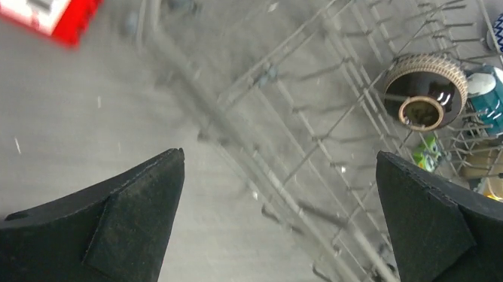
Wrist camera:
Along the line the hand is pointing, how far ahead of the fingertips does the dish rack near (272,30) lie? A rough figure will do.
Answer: 26 cm
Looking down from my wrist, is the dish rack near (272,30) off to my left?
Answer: yes
